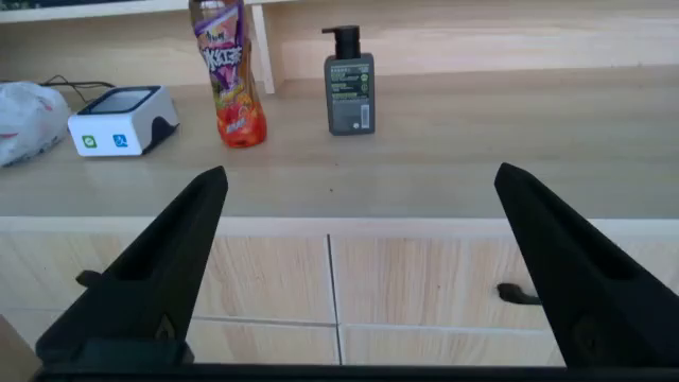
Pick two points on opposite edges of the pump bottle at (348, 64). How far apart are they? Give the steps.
Physical span ≈ 13.5 cm
Opposite edges: (346, 25), (352, 134)
Span in pixels = √((352 − 346)² + (134 − 25)²) = 109 px
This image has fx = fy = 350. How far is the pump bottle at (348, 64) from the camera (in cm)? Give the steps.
Depth = focal length × physical span ÷ span in pixels = 350 × 13.5 ÷ 109 = 43.3 cm
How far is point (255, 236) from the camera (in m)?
0.331
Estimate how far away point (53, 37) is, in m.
0.773
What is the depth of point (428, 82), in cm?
66.6
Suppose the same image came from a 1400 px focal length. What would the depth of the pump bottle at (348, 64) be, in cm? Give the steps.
Depth = focal length × physical span ÷ span in pixels = 1400 × 13.5 ÷ 109 = 173.4 cm
